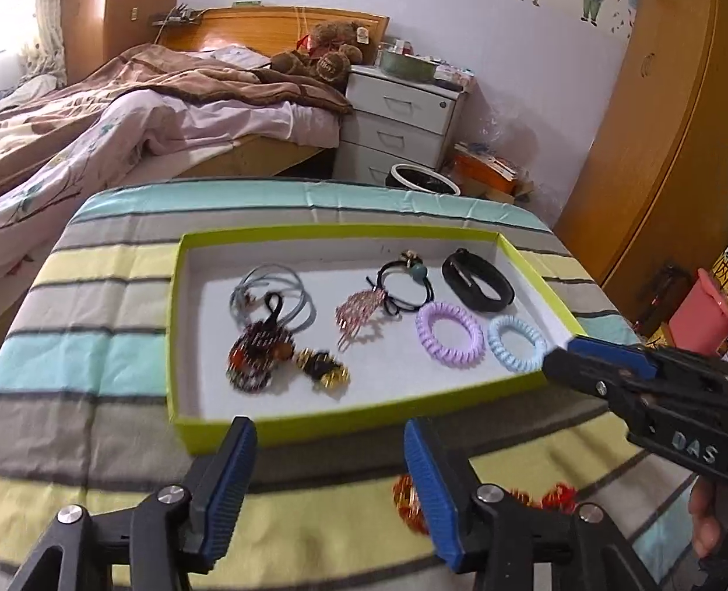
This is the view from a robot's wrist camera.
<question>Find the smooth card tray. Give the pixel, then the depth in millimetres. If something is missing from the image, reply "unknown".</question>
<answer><175, 332>, 171 millimetres</answer>
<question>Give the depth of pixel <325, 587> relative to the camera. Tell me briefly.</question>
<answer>The distance between the lens and pixel <325, 587> is 115 millimetres.</answer>
